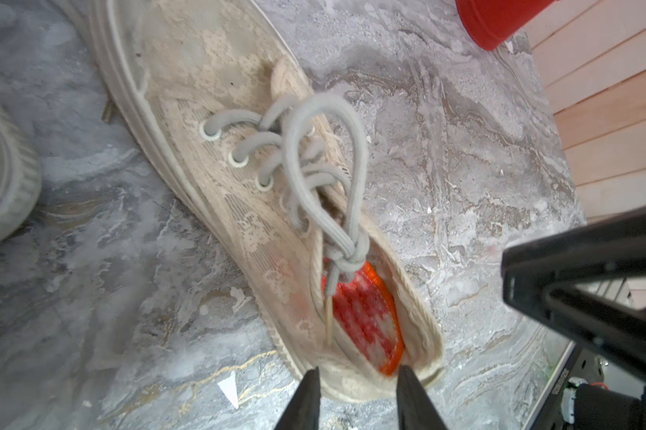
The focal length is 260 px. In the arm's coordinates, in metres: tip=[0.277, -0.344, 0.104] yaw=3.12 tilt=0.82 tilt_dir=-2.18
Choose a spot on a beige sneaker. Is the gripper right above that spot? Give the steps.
Beige sneaker: pixel (201, 69)
Spot straight below the gripper: (337, 364)
Offset right in the image ≈ -0.062 m
Offset up in the image ≈ 0.127 m
Image right, in the arm's axes = (cos(yaw), sin(yaw)) = (cos(3.12), sin(3.12)) = (-1.000, 0.022)
Image up, in the arm's axes = (-sin(yaw), cos(yaw)) = (-0.022, -1.000)
Move = offset right × image right + offset up × image up = -0.062 × (-1.000, 0.022) + 0.127 × (-0.022, -1.000) = (0.059, -0.128) m
New position = tip + move = (0.277, -0.344) + (0.059, -0.128) = (0.336, -0.472) m
Length of the move = √(0.059² + (-0.128)²) = 0.141 m
Lined up (within 0.02 m)? 0.141 ≥ 0.02, so no
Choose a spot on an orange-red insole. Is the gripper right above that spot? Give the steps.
Orange-red insole: pixel (367, 292)
Spot straight below the gripper: (337, 364)
Offset right in the image ≈ 0.021 m
Offset up in the image ≈ 0.027 m
Image right, in the arm's axes = (cos(yaw), sin(yaw)) = (cos(3.12), sin(3.12)) = (-1.000, 0.022)
Image up, in the arm's axes = (-sin(yaw), cos(yaw)) = (-0.022, -1.000)
Move = offset right × image right + offset up × image up = 0.021 × (-1.000, 0.022) + 0.027 × (-0.022, -1.000) = (-0.022, -0.027) m
New position = tip + move = (0.277, -0.344) + (-0.022, -0.027) = (0.255, -0.371) m
Length of the move = √((-0.022)² + (-0.027)²) = 0.035 m
Lined up (within 0.02 m)? 0.035 ≥ 0.02, so no
